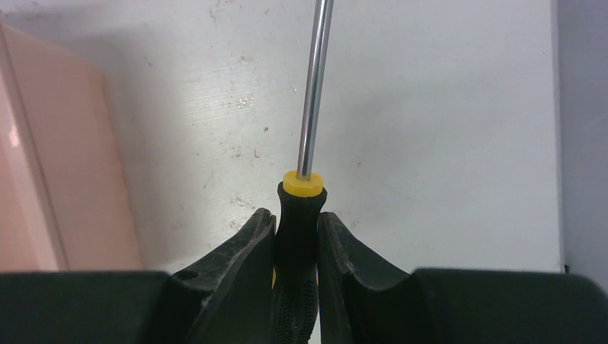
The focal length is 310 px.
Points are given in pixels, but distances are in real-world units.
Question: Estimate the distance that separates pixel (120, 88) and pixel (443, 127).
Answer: approx. 33.9 centimetres

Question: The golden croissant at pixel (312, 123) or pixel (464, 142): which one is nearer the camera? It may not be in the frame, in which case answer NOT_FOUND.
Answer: NOT_FOUND

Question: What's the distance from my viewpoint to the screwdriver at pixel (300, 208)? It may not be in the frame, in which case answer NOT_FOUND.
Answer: approx. 12.4 centimetres

